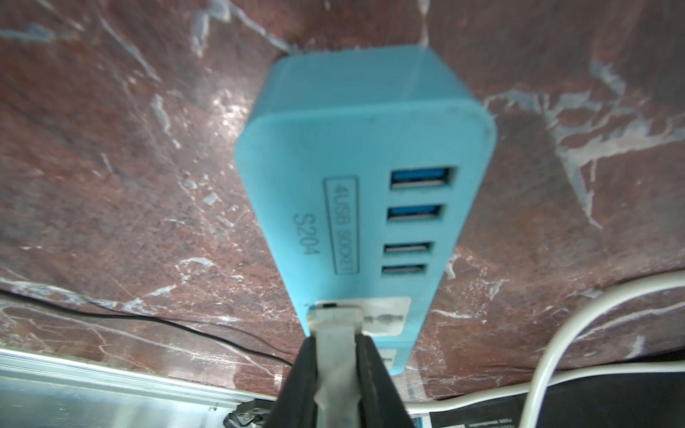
camera-to-white plug near (336, 370) distance	8 cm
